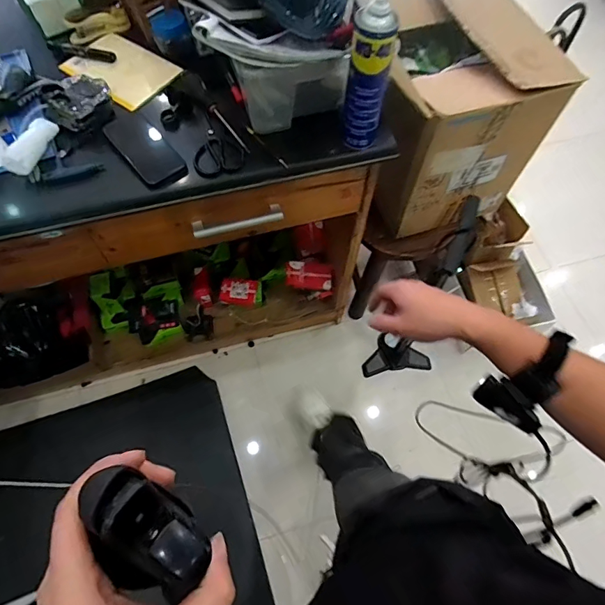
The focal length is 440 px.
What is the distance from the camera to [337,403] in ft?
5.050

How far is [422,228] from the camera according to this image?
1.254 metres

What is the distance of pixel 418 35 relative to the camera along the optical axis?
1.225m

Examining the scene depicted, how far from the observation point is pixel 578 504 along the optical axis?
41.6cm

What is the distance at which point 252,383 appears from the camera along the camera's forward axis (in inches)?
60.19

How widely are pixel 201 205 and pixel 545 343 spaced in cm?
68.4

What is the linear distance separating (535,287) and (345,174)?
945 mm

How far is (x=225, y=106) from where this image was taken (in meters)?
0.959

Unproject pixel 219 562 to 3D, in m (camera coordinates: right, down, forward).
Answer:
(-0.046, 0.144, 0.241)

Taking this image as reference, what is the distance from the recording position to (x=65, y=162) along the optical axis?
0.790 metres

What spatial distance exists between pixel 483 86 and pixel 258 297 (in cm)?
85.8

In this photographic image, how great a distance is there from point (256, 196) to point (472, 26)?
0.671 meters

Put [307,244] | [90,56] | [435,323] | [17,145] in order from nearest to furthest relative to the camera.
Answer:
[435,323] → [17,145] → [90,56] → [307,244]

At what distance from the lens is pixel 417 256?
1313mm

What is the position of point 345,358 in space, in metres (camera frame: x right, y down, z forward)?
(0.153, 0.201, 1.557)

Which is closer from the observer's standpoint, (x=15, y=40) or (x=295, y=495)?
(x=15, y=40)

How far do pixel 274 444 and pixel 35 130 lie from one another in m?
1.134

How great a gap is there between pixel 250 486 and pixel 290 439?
205 millimetres

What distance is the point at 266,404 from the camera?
152.6cm

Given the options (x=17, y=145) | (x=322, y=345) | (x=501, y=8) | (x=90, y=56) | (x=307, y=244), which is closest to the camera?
(x=17, y=145)

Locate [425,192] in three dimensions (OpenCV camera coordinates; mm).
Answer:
(315, -283, 1115)

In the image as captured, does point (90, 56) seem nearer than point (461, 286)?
Yes

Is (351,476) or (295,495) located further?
(295,495)
